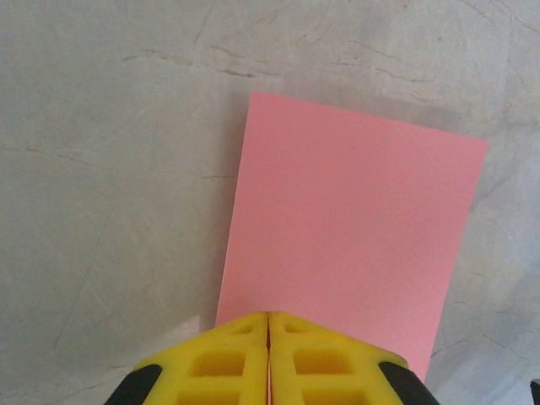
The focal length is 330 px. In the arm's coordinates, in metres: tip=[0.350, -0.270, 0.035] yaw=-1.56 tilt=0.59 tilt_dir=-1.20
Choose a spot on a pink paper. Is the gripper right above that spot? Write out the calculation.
Pink paper: pixel (353, 200)
Where the gripper would land: (242, 304)
Gap right in the picture: about 0.029 m
Gap up in the picture: about 0.033 m
Picture right, in the arm's axes = (cos(yaw), sin(yaw)) = (cos(-1.56), sin(-1.56)) = (0.011, -1.000)
Picture up, in the arm's axes = (-sin(yaw), cos(yaw)) = (1.000, 0.011)
Move = gap right * picture right + gap up * picture up = 0.029 * (0.011, -1.000) + 0.033 * (1.000, 0.011) = (0.033, -0.029) m
New position = tip + move = (0.350, -0.270) + (0.033, -0.029) = (0.383, -0.299) m
Length of the move = sqrt(0.033^2 + (-0.029)^2) = 0.044 m
Lined up (within 0.02 m)? 0.044 >= 0.02, so no
